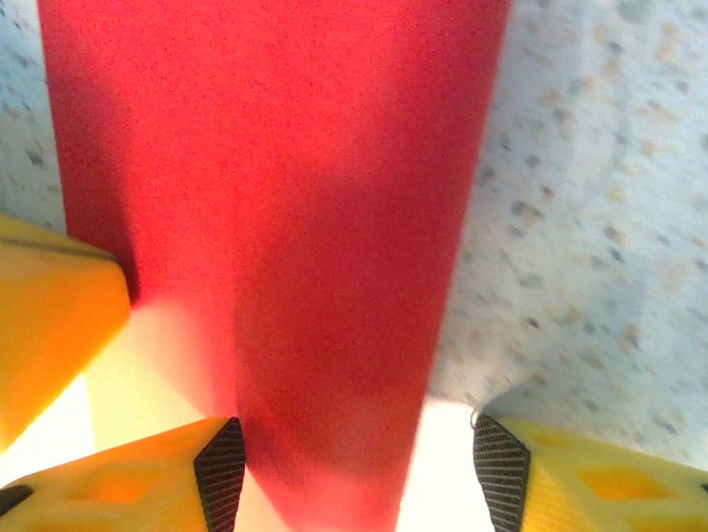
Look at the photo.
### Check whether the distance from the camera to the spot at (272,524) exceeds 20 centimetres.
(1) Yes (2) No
2

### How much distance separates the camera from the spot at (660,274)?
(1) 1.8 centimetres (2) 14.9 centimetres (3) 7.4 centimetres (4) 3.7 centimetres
3

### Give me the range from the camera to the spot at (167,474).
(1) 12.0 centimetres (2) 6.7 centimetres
2

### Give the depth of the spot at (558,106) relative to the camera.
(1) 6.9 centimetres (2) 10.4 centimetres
1

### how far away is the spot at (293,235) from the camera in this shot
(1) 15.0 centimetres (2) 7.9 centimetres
2

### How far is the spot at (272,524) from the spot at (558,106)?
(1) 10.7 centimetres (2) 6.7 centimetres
1

